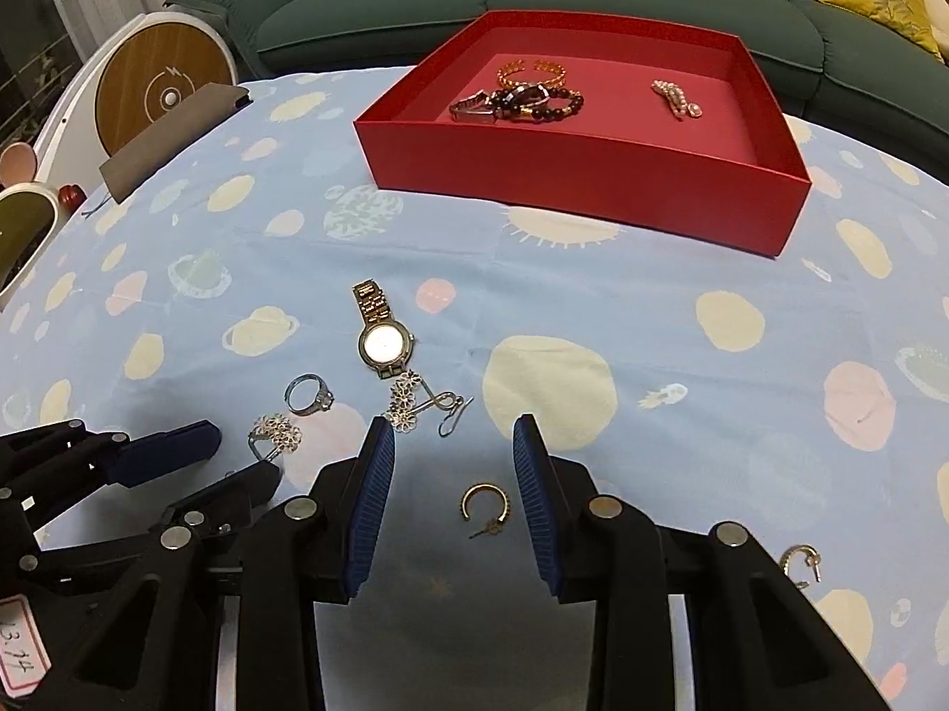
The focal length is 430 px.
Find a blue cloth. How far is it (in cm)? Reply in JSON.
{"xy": [729, 404], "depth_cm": 14.2}
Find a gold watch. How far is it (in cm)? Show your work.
Location: (383, 341)
Endpoints: (357, 343), (393, 319)
Span in pixels = sqrt((393 - 357)**2 + (343 - 319)**2) = 43 px
Actual span ~ 1.9 cm
Distance = focal length * actual span / span in pixels = 430 * 1.9 / 43 = 19.0 cm
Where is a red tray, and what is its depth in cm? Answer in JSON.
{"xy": [725, 177], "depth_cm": 15.7}
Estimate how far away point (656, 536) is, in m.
0.066
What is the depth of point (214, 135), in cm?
40.1
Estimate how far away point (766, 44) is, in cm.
51.7
